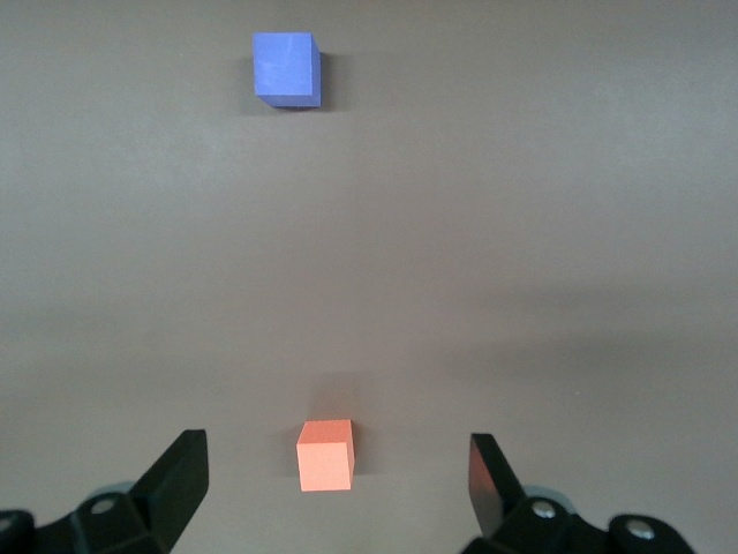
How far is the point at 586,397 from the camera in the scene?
22.28 inches

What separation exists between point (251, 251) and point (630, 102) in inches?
18.52

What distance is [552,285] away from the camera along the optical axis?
1.774ft

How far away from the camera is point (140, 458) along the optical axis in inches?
23.62

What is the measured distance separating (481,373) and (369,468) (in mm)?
196

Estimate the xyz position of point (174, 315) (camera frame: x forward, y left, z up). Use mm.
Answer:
(561, 249, -46)

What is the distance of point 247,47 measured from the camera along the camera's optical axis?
50.1cm

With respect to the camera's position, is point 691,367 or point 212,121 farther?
point 691,367

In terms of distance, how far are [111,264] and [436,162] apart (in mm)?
417

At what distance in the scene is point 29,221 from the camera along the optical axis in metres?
0.54

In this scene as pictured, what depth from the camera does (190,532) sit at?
2.036 ft

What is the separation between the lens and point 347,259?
1.777 ft

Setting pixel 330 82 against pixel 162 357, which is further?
pixel 162 357

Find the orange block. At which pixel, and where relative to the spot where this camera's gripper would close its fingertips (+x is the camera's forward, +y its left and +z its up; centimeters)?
(325, 454), offset (36.6, 4.4, -14.9)

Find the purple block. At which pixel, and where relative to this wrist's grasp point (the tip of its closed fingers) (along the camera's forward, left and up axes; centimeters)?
[285, 67], offset (28.4, 7.6, 27.3)

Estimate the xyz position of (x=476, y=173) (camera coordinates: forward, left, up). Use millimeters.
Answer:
(519, -122, 122)

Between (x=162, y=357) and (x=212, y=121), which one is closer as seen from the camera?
(x=212, y=121)

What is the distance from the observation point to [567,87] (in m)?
0.50

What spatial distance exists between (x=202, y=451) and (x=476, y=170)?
451 millimetres
